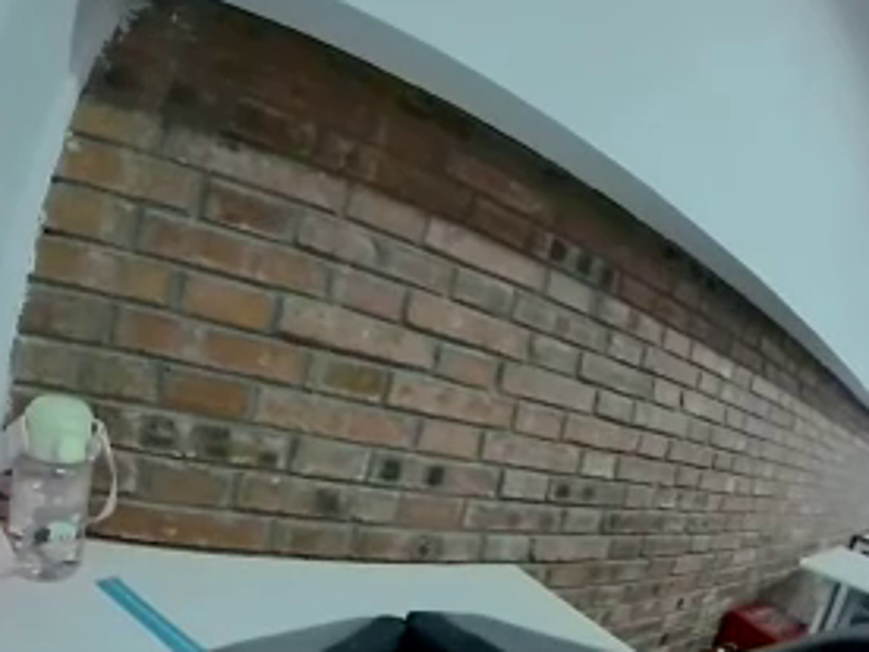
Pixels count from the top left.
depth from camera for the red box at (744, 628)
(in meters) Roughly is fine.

Roughly 1.32 metres

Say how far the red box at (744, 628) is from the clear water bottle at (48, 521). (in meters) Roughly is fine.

Roughly 1.89 metres

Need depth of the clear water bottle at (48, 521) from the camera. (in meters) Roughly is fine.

Roughly 0.40 metres

